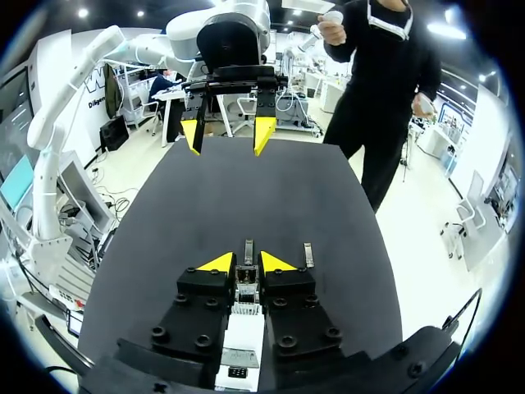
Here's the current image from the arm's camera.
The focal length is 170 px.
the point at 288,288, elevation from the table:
22.7 centimeters.
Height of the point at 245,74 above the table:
28.9 centimeters.
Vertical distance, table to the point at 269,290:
22.7 centimeters.
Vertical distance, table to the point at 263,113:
25.1 centimeters.
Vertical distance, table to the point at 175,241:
0.0 centimeters.
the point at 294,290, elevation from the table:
22.6 centimeters.
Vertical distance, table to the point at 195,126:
24.1 centimeters.
